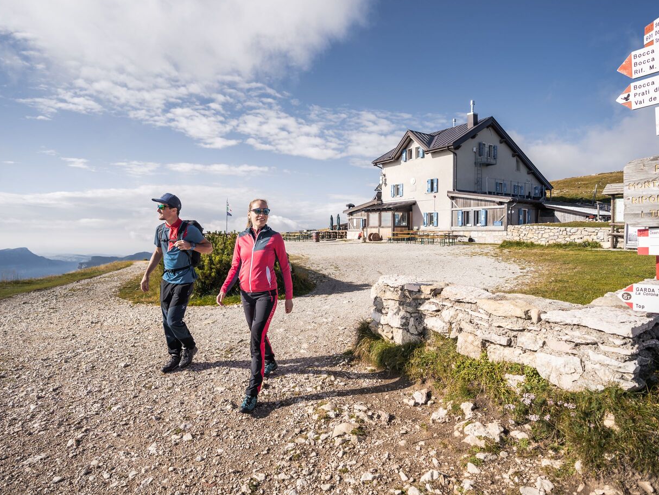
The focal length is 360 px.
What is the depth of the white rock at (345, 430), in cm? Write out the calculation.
Opposite edges: (332, 432), (358, 425)
True size ≈ 28.8 cm
Size in pixels = √((358 − 332)² + (432 − 425)²) = 27 px
Distance from the camera = focal length × true size / size in pixels = 360 × 28.8 / 27 = 384.0 cm
